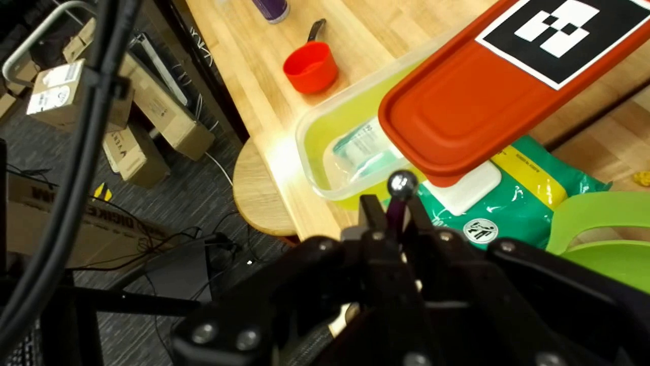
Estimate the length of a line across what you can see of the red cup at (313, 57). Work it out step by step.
Actual span ≈ 7.3 cm
Edge pixels: (300, 47), (338, 77)
Span in pixels = √((338 - 300)² + (77 - 47)²) = 48 px
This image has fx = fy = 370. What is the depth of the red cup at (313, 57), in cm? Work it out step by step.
Depth = focal length × actual span / span in pixels = 370 × 7.3 / 48 = 56.3 cm
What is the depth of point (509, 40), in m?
0.325
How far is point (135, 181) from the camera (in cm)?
178.3
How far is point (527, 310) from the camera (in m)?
0.087
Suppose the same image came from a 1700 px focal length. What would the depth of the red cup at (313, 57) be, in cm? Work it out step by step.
Depth = focal length × actual span / span in pixels = 1700 × 7.3 / 48 = 258.5 cm
